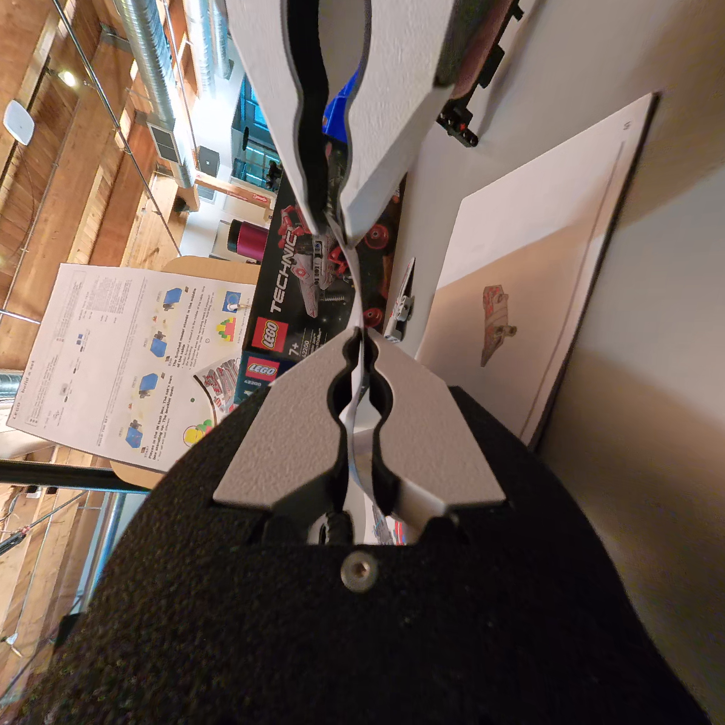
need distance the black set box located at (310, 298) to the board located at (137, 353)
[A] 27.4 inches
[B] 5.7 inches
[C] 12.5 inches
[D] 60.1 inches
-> [C]
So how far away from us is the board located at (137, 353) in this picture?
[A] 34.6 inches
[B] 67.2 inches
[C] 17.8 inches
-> [C]
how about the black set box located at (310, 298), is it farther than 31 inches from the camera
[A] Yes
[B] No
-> [B]
